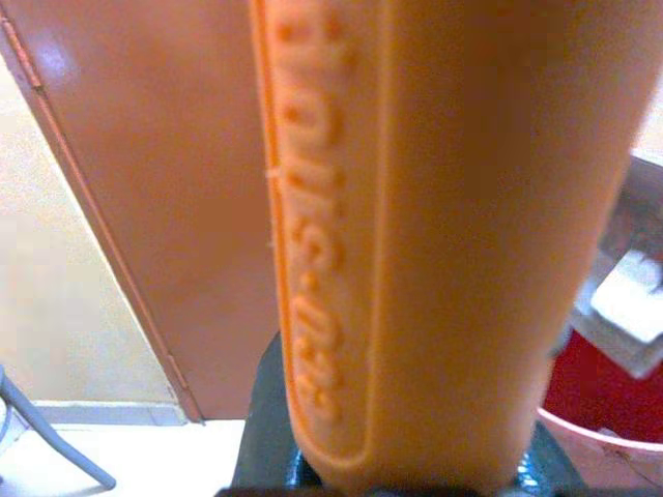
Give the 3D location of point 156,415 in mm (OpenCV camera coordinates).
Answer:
(-434, 401, 1007)

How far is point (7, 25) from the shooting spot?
0.612 meters

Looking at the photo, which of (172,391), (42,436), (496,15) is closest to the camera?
(496,15)

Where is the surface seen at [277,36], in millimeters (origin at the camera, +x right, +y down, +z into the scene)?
(-6, -23, 45)

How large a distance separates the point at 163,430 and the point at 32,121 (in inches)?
28.76

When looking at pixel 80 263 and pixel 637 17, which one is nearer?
pixel 637 17

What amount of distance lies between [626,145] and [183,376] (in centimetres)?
102.3

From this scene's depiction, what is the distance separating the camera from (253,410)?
7.4 cm

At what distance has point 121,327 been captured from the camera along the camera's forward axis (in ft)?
2.971

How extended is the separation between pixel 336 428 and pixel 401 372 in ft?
0.055

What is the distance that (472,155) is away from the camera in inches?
1.63

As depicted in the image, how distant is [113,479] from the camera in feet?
2.960

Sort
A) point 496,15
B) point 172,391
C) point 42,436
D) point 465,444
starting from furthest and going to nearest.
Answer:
point 172,391 → point 42,436 → point 465,444 → point 496,15

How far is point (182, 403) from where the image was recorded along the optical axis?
0.982 m

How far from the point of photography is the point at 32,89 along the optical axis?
0.663 m

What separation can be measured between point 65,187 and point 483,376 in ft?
2.917

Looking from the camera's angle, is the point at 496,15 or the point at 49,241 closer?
the point at 496,15

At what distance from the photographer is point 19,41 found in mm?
639

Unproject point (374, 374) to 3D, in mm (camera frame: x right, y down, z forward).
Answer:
(5, 17, 56)

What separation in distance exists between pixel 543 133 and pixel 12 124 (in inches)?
35.67

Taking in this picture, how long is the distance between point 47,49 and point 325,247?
0.799 meters

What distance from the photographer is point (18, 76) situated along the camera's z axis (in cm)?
65.3

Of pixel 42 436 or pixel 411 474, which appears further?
pixel 42 436
